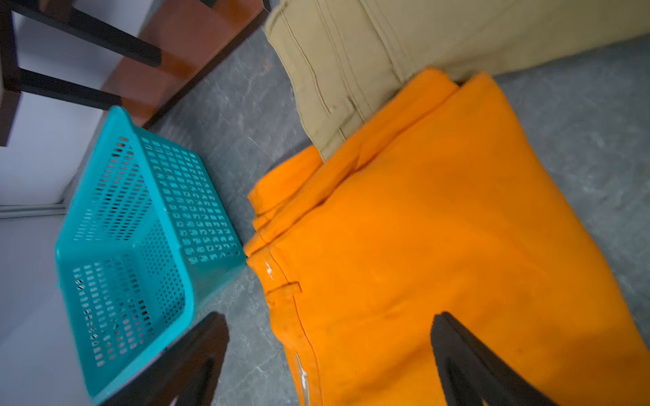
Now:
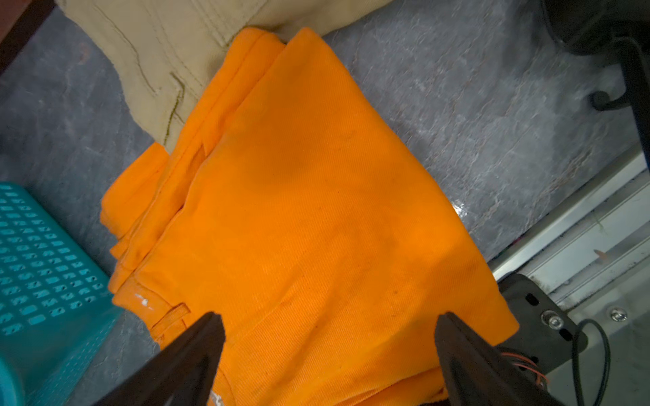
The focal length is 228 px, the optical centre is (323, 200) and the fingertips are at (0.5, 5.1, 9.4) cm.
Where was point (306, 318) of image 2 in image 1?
[408, 338]
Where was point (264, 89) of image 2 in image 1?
[430, 123]
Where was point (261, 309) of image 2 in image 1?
[364, 313]
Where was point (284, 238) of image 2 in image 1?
[405, 257]
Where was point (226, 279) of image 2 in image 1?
[340, 275]
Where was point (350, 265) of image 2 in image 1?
[470, 305]
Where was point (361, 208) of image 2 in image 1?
[498, 253]
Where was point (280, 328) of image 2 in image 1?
[379, 337]
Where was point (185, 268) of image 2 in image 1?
[308, 254]
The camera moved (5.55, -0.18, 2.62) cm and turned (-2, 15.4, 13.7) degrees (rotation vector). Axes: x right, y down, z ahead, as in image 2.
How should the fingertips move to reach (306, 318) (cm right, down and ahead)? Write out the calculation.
Match in image 1: (408, 338)
Lens distortion: small
Corrected for the turn = (408, 338) rotated by (2, -15.4, -13.7) degrees = (369, 303)
Shift in x = 369 - 306 = 63 px
Pixels from centre = 369 - 323 = 46 px
Depth = (focal length * move right - pixels from centre * move ahead) / shift = (228 * 5.55 - 46 * 2.62) / 63 = (1265.4 - 120.52) / 63 = 1144.88 / 63 = 18.2 cm
Right of the camera ~ -1.4 cm
Down from the camera ~ 8.9 cm
Offset = (right, down, depth) - fingertips = (-1.4, 8.9, 18.2) - (0.5, 5.1, 9.4) = (-1.9, 3.8, 8.8) cm
Is that point where the fingertips would close? no
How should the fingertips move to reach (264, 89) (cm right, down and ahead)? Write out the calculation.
Match in image 1: (430, 123)
Lens distortion: small
Corrected for the turn = (430, 123) rotated by (2, -15.4, -13.7) degrees = (343, 105)
Shift in x = 343 - 264 = 79 px
Pixels from centre = 343 - 323 = 20 px
Depth = (focal length * move right - pixels from centre * move ahead) / shift = (228 * 5.55 - 20 * 2.62) / 79 = (1265.4 - 52.4) / 79 = 1213 / 79 = 15.4 cm
Right of the camera ~ -4.0 cm
Down from the camera ~ -7.0 cm
Offset = (right, down, depth) - fingertips = (-4.0, -7.0, 15.4) - (0.5, 5.1, 9.4) = (-4.5, -12.1, 6.0) cm
Is that point where the fingertips would close? no
